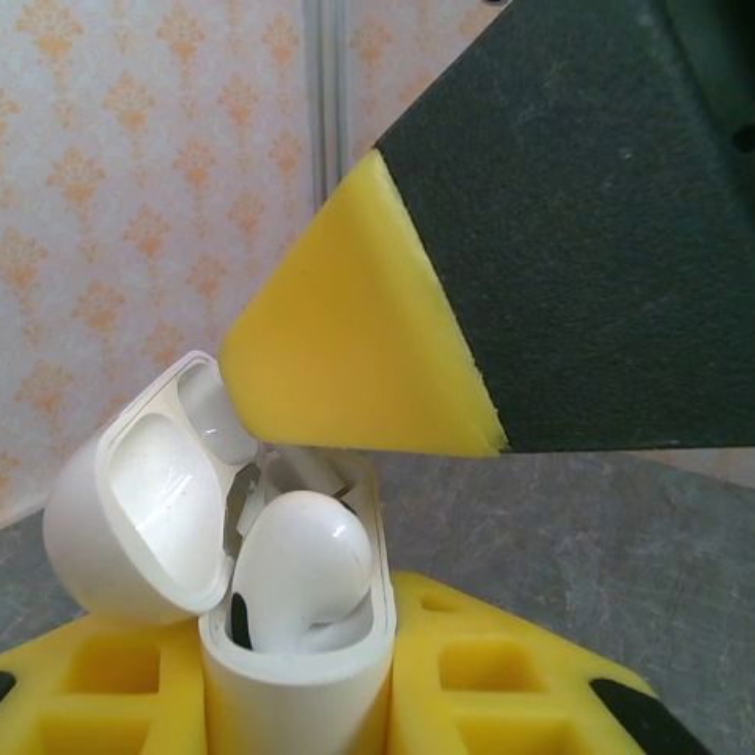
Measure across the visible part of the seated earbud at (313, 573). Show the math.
Physical size ≈ 1.4 cm
Opposite edges: (236, 567), (370, 579)
Apparent size = √((370 − 236)² + (579 − 567)²) = 135 px
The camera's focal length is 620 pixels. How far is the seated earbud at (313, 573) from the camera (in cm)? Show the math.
Distance from the camera = focal length × physical size ÷ apparent size = 620 × 1.4 ÷ 135 = 6.4 cm
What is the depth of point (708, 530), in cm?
49.4
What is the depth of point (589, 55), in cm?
5.7
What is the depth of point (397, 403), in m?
0.07
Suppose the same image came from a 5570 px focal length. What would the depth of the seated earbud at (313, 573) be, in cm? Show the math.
Distance from the camera = focal length × physical size ÷ apparent size = 5570 × 1.4 ÷ 135 = 57.8 cm
